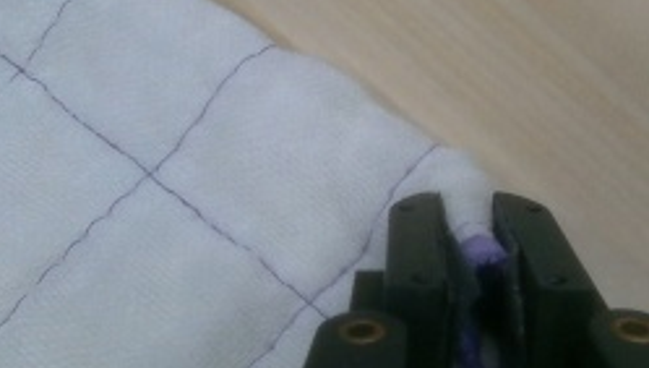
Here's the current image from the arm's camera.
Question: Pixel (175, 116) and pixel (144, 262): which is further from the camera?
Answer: pixel (175, 116)

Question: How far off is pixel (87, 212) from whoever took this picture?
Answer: 120 millimeters

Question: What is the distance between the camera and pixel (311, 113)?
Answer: 135 millimeters

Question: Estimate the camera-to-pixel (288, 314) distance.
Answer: 98 millimeters

